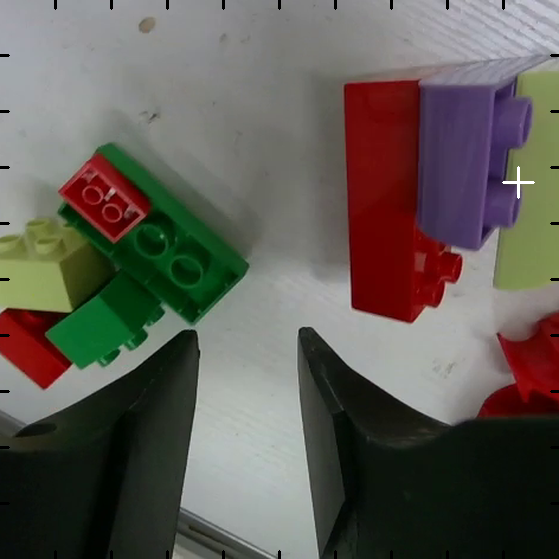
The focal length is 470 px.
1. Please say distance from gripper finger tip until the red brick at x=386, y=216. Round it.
2 inches
